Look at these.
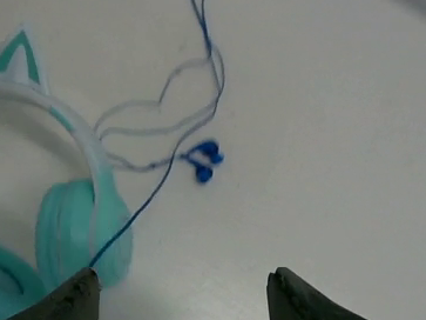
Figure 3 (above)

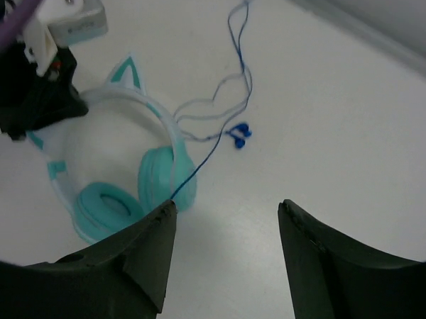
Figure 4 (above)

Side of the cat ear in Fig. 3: left.
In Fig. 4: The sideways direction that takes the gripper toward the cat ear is left.
